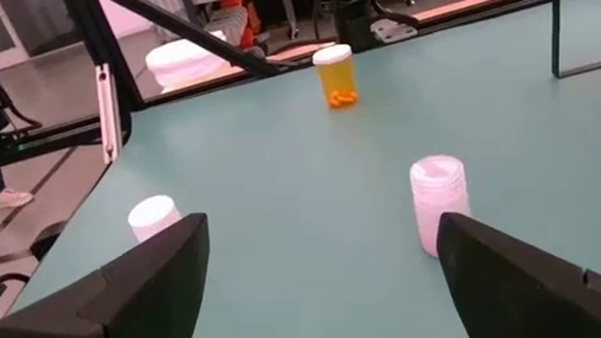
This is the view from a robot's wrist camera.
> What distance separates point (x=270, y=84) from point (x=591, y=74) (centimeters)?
About 39.9 centimeters.
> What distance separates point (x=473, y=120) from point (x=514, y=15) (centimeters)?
About 31.0 centimeters.
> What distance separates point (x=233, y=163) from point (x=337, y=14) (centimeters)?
About 29.2 centimeters.
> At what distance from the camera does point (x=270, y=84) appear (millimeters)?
671 millimeters, roughly.
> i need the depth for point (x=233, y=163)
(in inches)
Looks like 19.3 inches.
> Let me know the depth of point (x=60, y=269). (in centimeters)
Roughly 39.2 centimeters.
